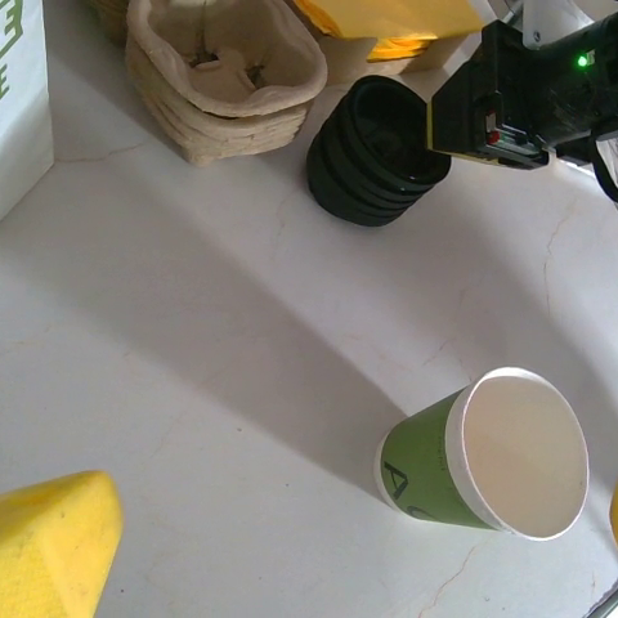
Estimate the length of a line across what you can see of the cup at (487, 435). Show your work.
Real size ≈ 8.3 cm
Endpoints: (472, 525), (500, 368)
Size in the image = √((500 − 472)² + (525 − 368)²) = 159 px
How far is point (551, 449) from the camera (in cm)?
29.1
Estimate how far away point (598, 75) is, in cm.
25.7
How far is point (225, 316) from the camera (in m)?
0.325
